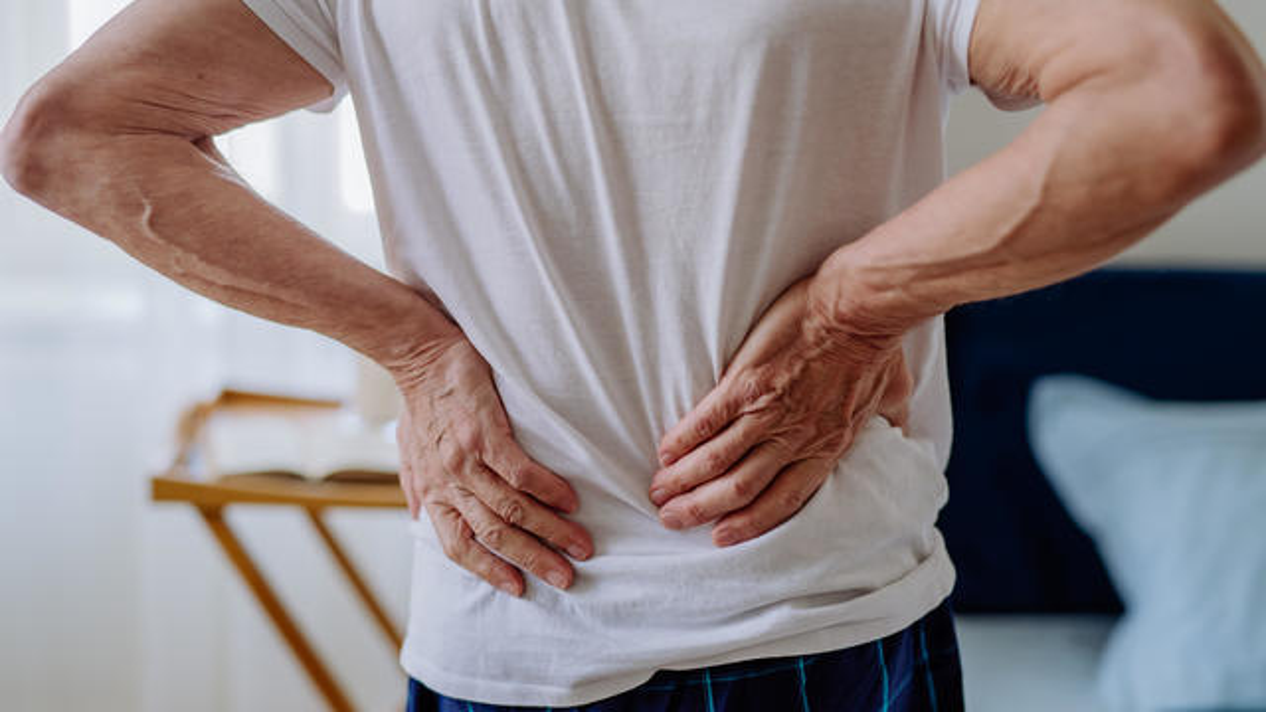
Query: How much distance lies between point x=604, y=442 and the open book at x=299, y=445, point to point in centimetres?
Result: 95
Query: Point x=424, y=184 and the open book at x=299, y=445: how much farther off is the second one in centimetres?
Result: 87
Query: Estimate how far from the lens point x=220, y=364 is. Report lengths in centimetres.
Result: 234
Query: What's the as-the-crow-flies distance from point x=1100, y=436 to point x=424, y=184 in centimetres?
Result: 113
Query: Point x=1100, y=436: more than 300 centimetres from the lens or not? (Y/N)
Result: N
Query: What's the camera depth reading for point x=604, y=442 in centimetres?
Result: 108
